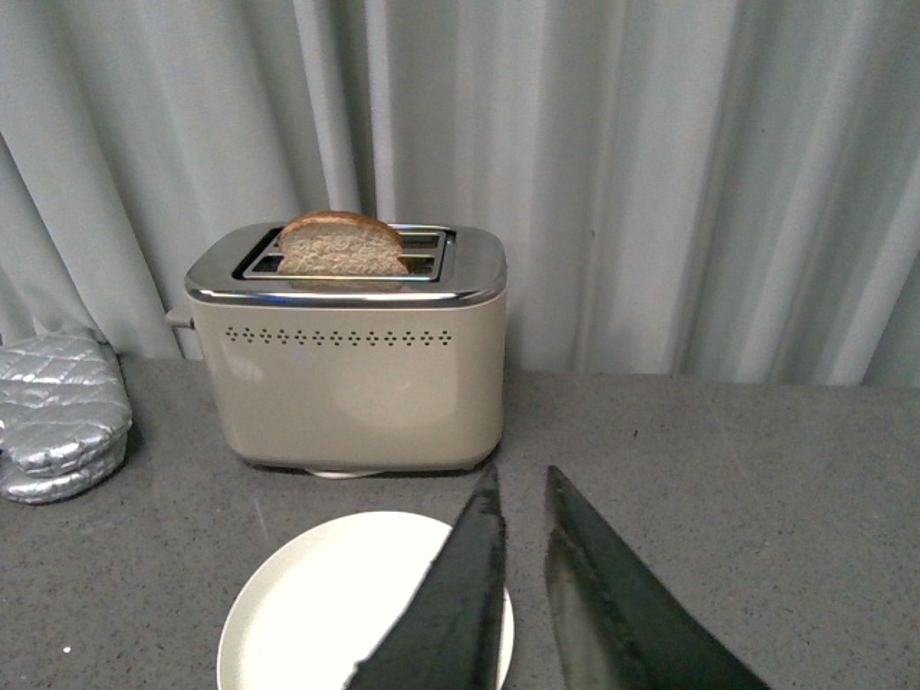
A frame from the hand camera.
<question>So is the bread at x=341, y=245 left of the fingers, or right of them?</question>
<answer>Left</answer>
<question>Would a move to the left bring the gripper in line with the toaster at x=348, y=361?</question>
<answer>Yes</answer>
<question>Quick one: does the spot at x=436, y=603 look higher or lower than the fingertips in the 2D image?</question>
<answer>Lower</answer>
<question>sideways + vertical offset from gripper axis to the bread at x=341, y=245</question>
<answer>Left: 98 mm; down: 76 mm</answer>
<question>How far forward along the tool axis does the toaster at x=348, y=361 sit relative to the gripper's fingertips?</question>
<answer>299 mm</answer>
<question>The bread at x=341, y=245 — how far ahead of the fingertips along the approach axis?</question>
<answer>335 mm</answer>
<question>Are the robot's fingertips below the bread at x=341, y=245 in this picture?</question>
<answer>Yes</answer>
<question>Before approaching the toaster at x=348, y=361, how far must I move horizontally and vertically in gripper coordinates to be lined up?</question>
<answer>Left: 94 mm; down: 156 mm</answer>
